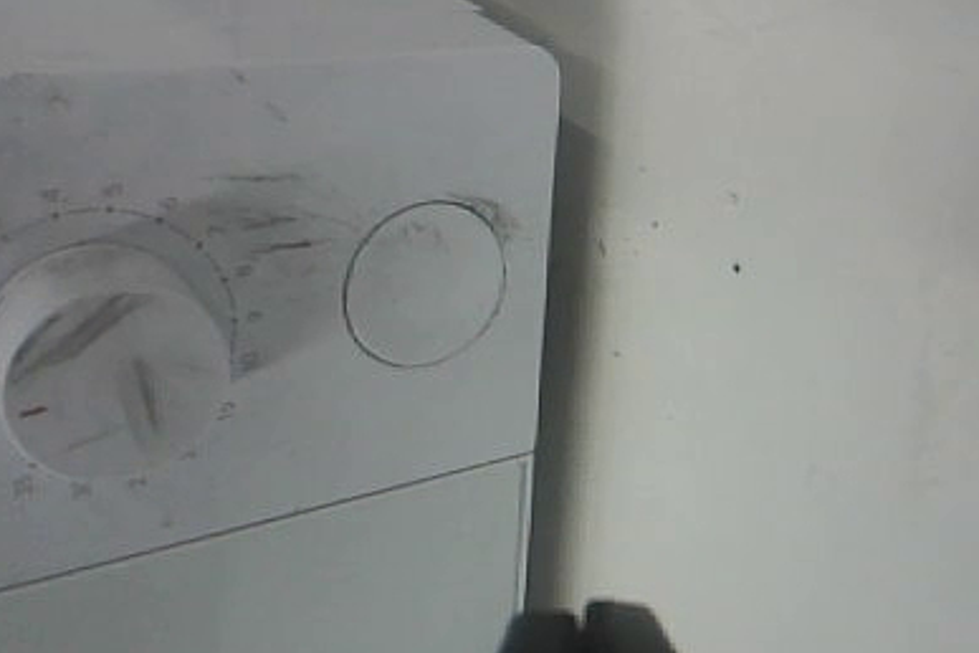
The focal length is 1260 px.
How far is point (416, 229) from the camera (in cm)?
24.4
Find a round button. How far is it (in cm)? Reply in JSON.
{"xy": [426, 284], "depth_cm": 25.1}
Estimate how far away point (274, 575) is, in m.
0.263
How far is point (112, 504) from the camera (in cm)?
23.5
